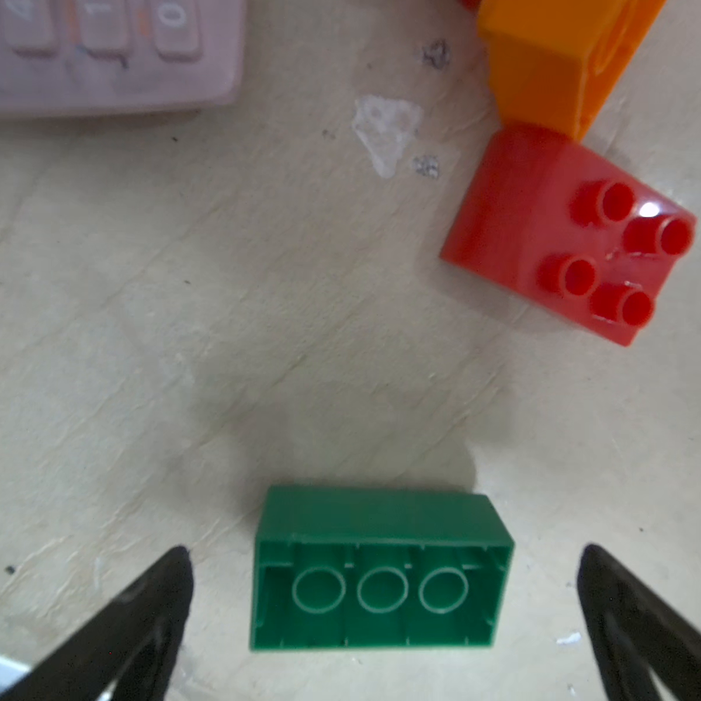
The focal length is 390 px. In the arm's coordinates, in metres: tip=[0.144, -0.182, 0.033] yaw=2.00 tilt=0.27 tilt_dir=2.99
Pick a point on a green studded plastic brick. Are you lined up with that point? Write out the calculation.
Green studded plastic brick: pixel (380, 568)
Spot straight below the gripper: (377, 549)
Gap right in the picture ≈ 0.001 m
Gap up in the picture ≈ -0.004 m
Picture right, in the arm's axes = (cos(yaw), sin(yaw)) = (cos(2.00), sin(2.00)) = (-0.416, 0.909)
Picture up, in the arm's axes = (-sin(yaw), cos(yaw)) = (-0.909, -0.416)
Move = gap right × picture right + gap up × picture up = 0.001 × (-0.416, 0.909) + (-0.004) × (-0.909, -0.416) = (0.003, 0.003) m
New position = tip + move = (0.144, -0.182) + (0.003, 0.003) = (0.147, -0.179) m
Length of the move = √(0.003² + 0.003²) = 0.004 m
Lined up (within 0.02 m)? 0.004 < 0.02, so yes
